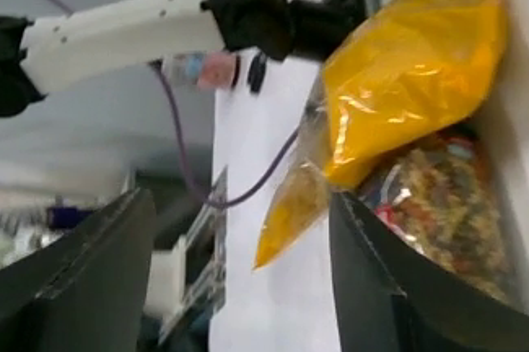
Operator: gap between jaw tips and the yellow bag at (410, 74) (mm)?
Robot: That's about 252 mm.
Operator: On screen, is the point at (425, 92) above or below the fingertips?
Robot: In the image, the point at (425, 92) is above the fingertips.
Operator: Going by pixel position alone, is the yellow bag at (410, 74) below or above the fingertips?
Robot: In the image, the yellow bag at (410, 74) is above the fingertips.
